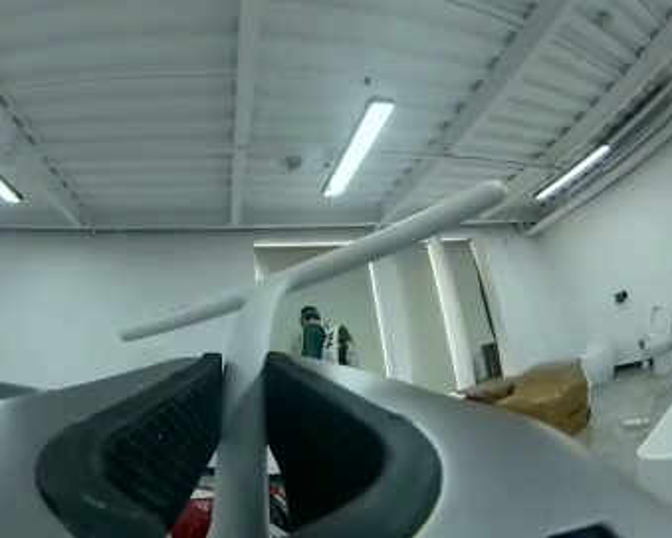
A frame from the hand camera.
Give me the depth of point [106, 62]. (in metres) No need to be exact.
roughly 1.2m
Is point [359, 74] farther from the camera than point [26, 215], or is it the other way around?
point [26, 215]
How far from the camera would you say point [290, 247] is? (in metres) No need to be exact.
roughly 3.7m
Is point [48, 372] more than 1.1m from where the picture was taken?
yep
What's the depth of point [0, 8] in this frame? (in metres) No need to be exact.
roughly 0.5m
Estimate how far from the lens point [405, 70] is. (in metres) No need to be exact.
roughly 1.9m
